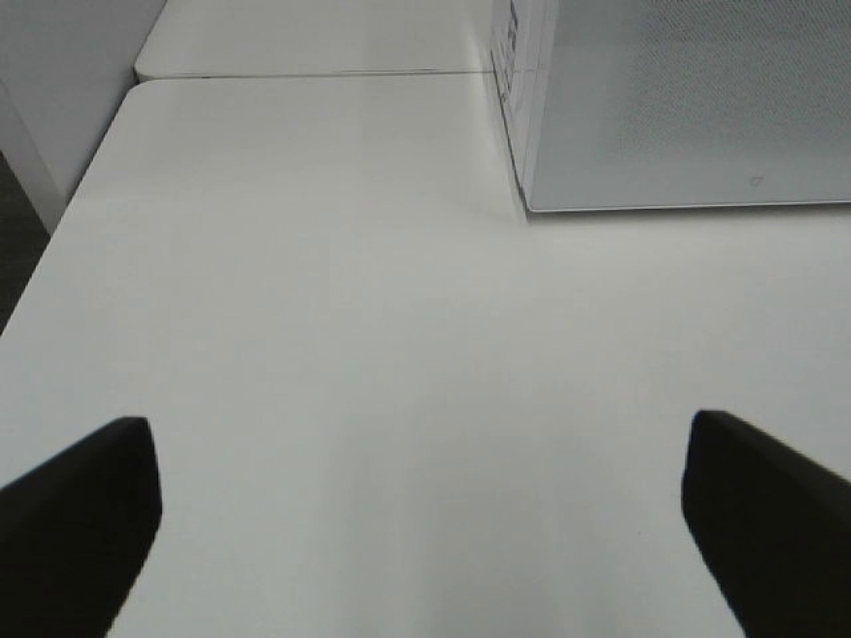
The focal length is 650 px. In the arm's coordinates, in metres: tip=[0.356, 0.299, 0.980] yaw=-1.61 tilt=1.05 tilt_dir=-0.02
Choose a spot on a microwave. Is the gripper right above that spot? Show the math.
Microwave: at (642, 103)
Going straight down, the gripper lands: below the image
Offset right in the image: about 0.144 m
Offset up in the image: about 0.320 m
Image right, in the arm's axes = (cos(yaw), sin(yaw)) = (cos(-1.61), sin(-1.61)) = (-0.039, -0.999)
Image up, in the arm's axes = (-sin(yaw), cos(yaw)) = (0.999, -0.039)
Move = offset right * image right + offset up * image up = 0.144 * (-0.039, -0.999) + 0.320 * (0.999, -0.039) = (0.314, -0.156) m
New position = tip + move = (0.356, 0.299) + (0.314, -0.156) = (0.670, 0.143) m
Distance to move = sqrt(0.314^2 + (-0.156)^2) = 0.351 m
Lined up (within 0.02 m)? 0.351 >= 0.02, so no
